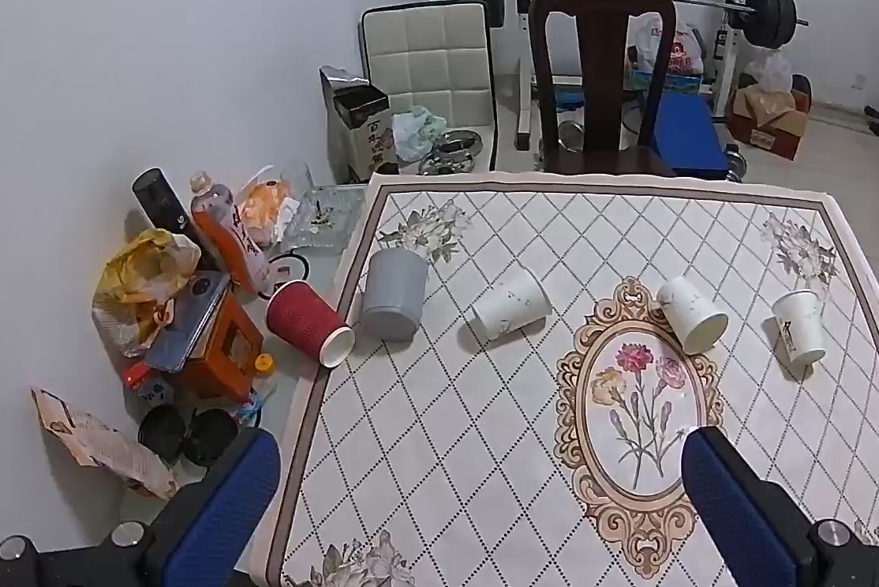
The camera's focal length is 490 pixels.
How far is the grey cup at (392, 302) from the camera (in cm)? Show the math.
Real size: about 12.6 cm
Opposite edges: (387, 339), (401, 247)
Apparent size = sqrt((401 - 387)^2 + (339 - 247)^2) = 93 px
Depth = focal length * real size / apparent size = 490 * 12.6 / 93 = 66.4 cm
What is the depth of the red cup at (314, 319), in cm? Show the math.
Real size: about 7.3 cm
Opposite edges: (296, 347), (326, 301)
Apparent size = sqrt((326 - 296)^2 + (347 - 301)^2) = 55 px
Depth = focal length * real size / apparent size = 490 * 7.3 / 55 = 65.0 cm
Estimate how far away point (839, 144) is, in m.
2.11
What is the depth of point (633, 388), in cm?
58.2
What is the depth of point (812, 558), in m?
0.06
